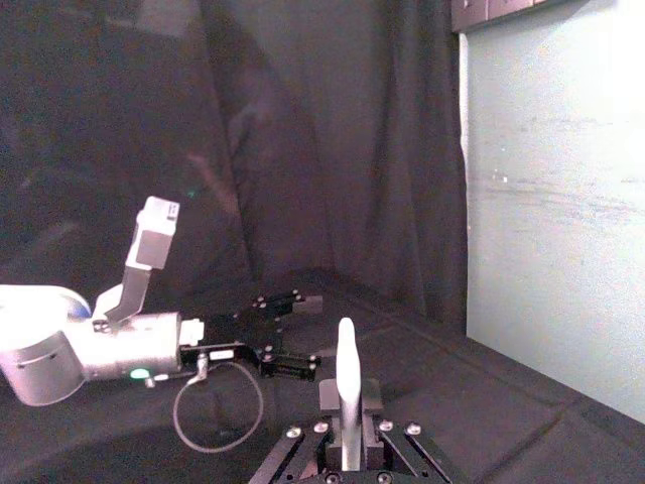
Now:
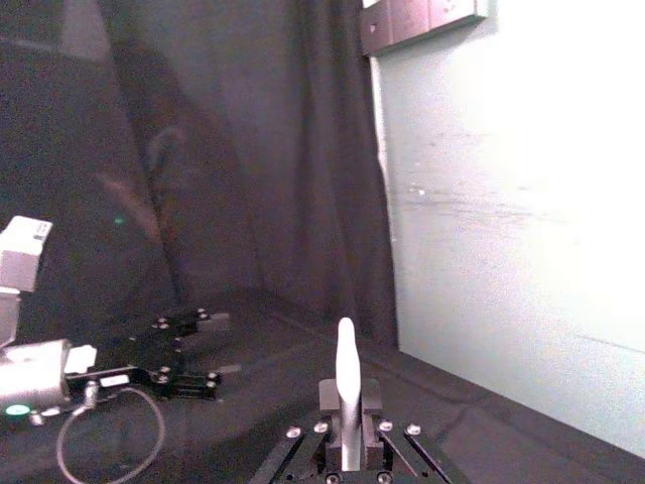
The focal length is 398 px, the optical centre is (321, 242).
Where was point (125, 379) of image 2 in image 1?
[230, 354]
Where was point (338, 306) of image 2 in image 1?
[407, 291]
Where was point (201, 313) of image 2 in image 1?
[295, 294]
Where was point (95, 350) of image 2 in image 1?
[202, 324]
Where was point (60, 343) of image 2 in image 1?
[174, 315]
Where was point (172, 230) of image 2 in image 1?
[250, 207]
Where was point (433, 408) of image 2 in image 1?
[527, 408]
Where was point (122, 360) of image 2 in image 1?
[228, 336]
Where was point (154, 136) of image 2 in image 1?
[238, 115]
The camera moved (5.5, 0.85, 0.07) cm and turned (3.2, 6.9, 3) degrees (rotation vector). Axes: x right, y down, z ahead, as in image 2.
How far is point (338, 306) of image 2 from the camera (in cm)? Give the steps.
Same point in image 1: (407, 291)
Lens distortion: small
Without the rotation = (407, 291) rotated by (-3.2, -6.9, -3) degrees = (361, 309)
Shift in x = 361 - 338 = 23 px
Pixels from centre = 361 - 321 = 40 px
Depth = (focal length × move right - pixels from centre × move ahead) / shift = (398 × 5.5 - 40 × 0.07) / 23 = (2189 - 2.8) / 23 = 2186.2 / 23 = 95.1 cm
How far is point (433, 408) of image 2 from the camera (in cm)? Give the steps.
Same point in image 1: (527, 408)
Lens distortion: small
Without the rotation = (527, 408) rotated by (-3.2, -6.9, -3) degrees = (482, 415)
Shift in x = 482 - 433 = 49 px
Pixels from centre = 482 - 321 = 161 px
Depth = (focal length × move right - pixels from centre × move ahead) / shift = (398 × 5.5 - 161 × 0.07) / 49 = (2189 - 11.27) / 49 = 2177.73 / 49 = 44.4 cm
